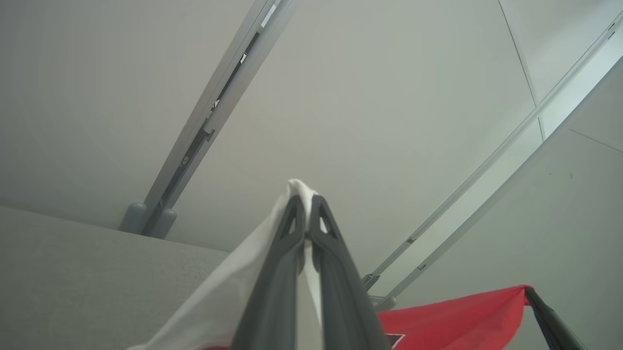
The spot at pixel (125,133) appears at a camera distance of 48.9cm.
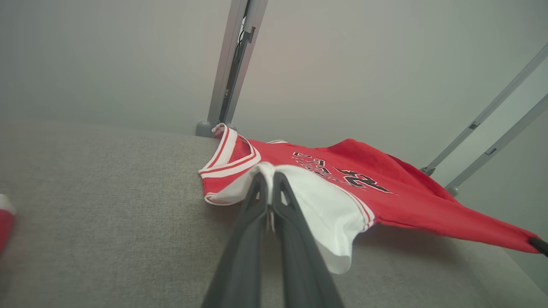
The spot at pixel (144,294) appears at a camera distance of 14.2cm.
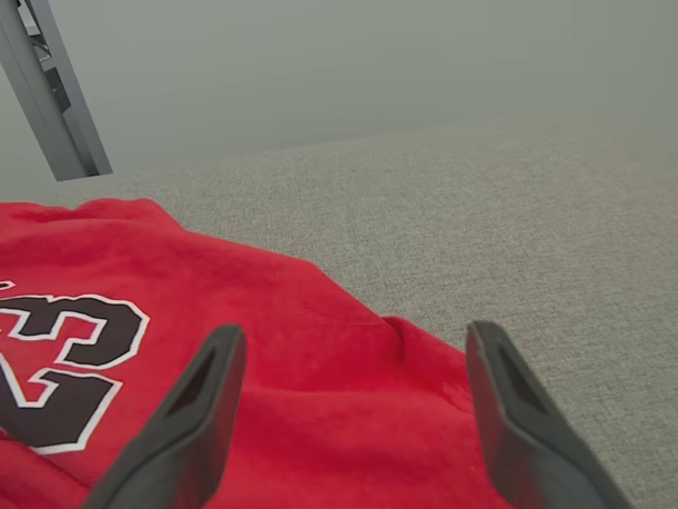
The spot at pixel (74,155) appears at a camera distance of 69.1cm.
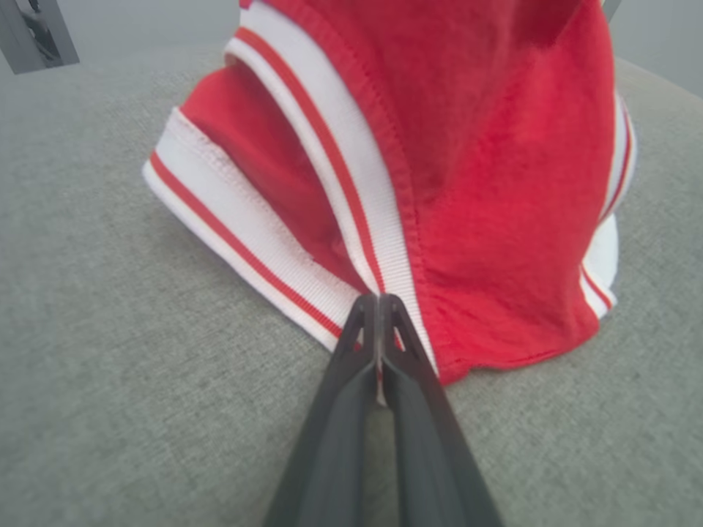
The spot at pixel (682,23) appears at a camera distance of 61.5cm.
